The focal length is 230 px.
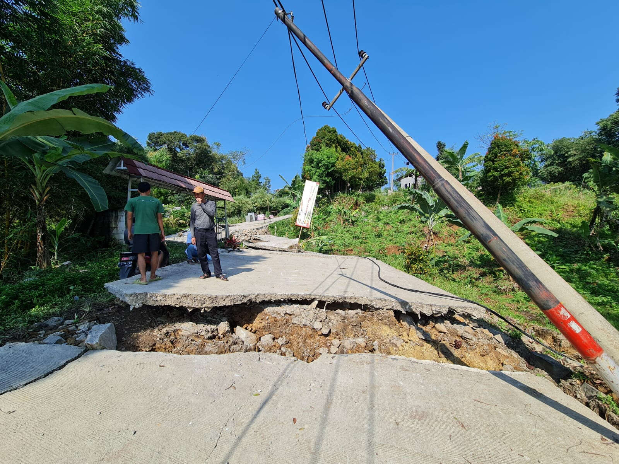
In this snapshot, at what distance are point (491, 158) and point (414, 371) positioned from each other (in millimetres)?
11841

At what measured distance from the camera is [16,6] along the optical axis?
14.7ft

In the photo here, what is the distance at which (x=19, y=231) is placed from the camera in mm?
4883

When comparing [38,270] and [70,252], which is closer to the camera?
[38,270]

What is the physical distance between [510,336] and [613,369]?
247 cm

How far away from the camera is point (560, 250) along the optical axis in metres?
6.53

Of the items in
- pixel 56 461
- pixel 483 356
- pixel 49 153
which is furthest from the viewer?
pixel 49 153

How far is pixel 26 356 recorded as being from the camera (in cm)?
197

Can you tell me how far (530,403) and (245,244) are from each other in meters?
8.63

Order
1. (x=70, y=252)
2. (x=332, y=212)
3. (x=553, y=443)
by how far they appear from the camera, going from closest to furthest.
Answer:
(x=553, y=443), (x=70, y=252), (x=332, y=212)

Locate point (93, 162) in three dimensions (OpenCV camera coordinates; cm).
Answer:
(-659, -213, 702)

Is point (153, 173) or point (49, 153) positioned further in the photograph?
point (153, 173)

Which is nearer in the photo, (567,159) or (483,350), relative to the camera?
(483,350)

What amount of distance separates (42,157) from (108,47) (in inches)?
246

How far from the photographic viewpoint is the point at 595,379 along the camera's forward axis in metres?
2.20

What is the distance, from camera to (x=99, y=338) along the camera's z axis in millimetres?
2215

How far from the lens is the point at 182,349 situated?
249cm

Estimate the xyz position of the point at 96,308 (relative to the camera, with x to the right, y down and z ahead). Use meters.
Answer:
(-2.84, 1.02, 3.06)

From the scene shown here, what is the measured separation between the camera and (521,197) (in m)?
10.8

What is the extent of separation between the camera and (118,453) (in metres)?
1.23

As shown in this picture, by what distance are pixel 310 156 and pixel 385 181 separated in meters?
9.33

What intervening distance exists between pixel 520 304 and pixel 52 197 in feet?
36.7

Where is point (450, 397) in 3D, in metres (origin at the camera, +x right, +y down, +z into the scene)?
(1.08, 1.26, 1.75)
